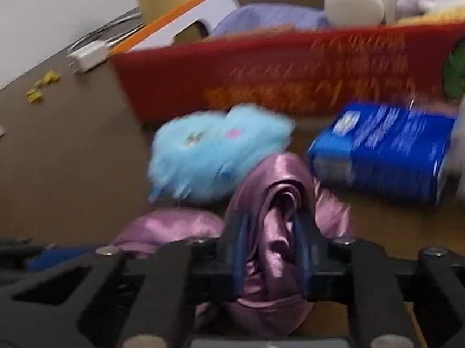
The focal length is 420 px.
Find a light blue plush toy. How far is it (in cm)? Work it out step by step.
Location: (205, 153)
Edge pixels: (148, 166), (288, 142)
Size in pixels = sqrt((288 - 148)^2 + (166 - 142)^2) = 142 px
True size ≈ 8.4 cm
Depth = focal length * true size / size in pixels = 420 * 8.4 / 142 = 24.8 cm
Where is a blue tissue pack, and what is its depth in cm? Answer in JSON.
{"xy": [377, 148], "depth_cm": 20.9}
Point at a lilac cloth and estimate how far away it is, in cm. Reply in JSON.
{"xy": [280, 186], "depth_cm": 13.8}
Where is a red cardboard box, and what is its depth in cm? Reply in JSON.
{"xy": [311, 72], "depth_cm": 27.1}
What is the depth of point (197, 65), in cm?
30.3
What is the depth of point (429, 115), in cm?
22.2
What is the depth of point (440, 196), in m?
0.199
